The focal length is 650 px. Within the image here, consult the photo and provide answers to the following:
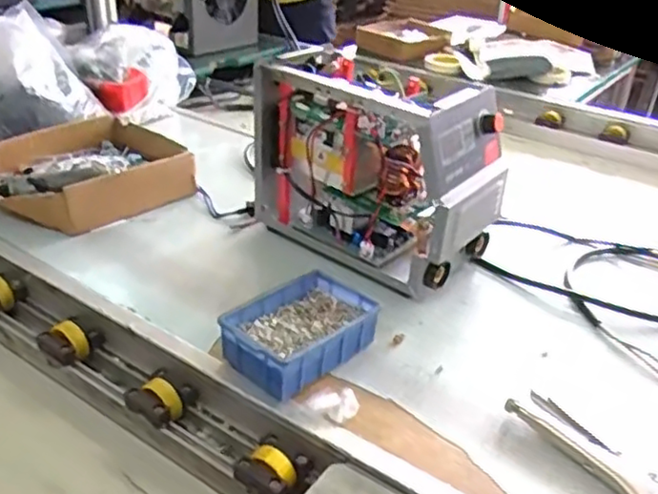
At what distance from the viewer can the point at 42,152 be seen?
1013 mm

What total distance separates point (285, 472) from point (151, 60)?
2.801 ft

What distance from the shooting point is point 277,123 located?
822mm

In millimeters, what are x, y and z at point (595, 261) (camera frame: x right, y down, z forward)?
(350, 19, 853)

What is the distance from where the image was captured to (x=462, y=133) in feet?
2.290

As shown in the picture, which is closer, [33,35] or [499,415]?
[499,415]

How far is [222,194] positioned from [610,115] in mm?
900

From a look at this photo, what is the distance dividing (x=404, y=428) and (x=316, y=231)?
33.4 centimetres

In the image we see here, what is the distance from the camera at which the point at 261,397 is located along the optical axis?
617 mm

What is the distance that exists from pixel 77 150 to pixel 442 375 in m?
0.710

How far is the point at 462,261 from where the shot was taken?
0.830 m

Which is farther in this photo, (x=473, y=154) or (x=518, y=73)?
(x=518, y=73)

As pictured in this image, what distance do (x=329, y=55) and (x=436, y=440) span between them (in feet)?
1.665

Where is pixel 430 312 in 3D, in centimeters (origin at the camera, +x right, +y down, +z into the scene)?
(11.8, 7.6, 75.5)

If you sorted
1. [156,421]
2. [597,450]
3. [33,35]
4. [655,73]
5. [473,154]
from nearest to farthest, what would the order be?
[597,450]
[156,421]
[473,154]
[33,35]
[655,73]

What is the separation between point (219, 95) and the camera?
156.0 centimetres

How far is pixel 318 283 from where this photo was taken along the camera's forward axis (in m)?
0.720

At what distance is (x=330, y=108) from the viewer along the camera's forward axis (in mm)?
779

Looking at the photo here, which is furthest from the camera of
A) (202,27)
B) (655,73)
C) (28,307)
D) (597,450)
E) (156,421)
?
(655,73)

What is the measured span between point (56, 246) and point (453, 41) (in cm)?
128.7

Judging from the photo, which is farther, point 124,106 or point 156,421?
point 124,106

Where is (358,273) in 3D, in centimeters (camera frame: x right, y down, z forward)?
(3.7, 3.4, 83.2)

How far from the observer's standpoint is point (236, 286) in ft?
2.708
